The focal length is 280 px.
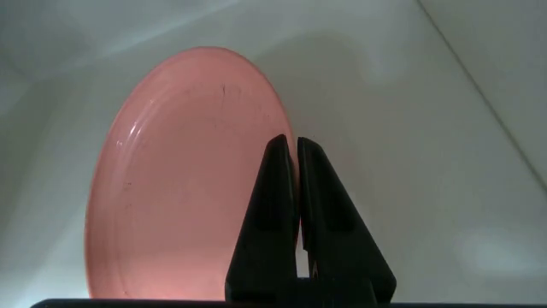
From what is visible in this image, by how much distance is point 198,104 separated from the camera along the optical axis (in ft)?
0.551

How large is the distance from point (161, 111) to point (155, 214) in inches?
2.60

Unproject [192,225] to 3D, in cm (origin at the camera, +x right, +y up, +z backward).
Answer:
(-4.9, -4.3, -17.1)

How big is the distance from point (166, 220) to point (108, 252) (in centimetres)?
4.5

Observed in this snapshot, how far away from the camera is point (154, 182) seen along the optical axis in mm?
181

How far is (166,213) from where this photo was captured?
0.177 meters

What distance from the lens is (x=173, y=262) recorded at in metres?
0.171

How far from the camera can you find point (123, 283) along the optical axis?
17.2cm

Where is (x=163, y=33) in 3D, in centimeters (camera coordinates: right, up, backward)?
(-17.7, 19.6, -45.1)

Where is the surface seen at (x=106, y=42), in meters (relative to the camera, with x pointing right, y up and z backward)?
(-0.268, 0.181, -0.448)

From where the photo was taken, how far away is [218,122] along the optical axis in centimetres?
16.3

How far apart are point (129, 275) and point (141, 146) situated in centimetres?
8.1

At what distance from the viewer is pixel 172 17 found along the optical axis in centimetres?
43.5

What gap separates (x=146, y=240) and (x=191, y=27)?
36.2 centimetres

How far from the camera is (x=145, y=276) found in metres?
0.172

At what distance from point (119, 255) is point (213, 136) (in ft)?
0.326

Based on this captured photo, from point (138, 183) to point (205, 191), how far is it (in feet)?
0.163

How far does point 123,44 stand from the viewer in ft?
1.501
